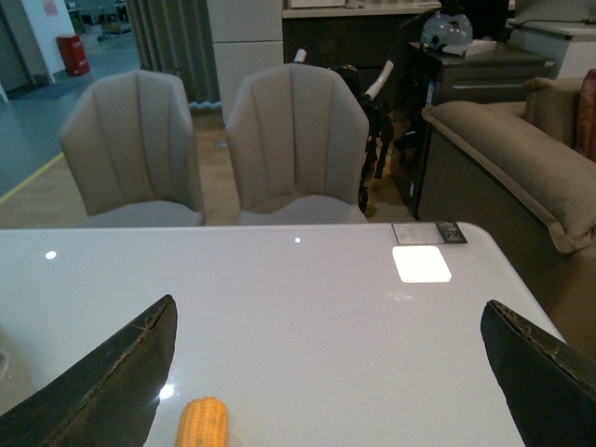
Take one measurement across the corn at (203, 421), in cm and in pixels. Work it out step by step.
Physical span ≈ 4.7 cm
Opposite edges: (180, 421), (226, 421)
Apparent span = 226 - 180 = 46 px
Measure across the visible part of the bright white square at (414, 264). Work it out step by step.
Physical span ≈ 9.3 cm
Opposite edges: (396, 264), (446, 264)
Apparent span = 446 - 396 = 50 px
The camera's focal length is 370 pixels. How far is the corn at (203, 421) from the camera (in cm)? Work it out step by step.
Depth = focal length × physical span / apparent span = 370 × 4.7 / 46 = 37.8 cm
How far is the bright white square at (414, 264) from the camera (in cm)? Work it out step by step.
Depth = focal length × physical span / apparent span = 370 × 9.3 / 50 = 68.8 cm
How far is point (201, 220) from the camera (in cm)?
125.5
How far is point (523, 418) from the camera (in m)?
0.08
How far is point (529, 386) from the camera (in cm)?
8.2
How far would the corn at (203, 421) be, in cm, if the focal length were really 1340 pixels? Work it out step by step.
Depth = focal length × physical span / apparent span = 1340 × 4.7 / 46 = 136.9 cm
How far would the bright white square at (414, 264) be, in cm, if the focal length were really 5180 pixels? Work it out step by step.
Depth = focal length × physical span / apparent span = 5180 × 9.3 / 50 = 963.5 cm
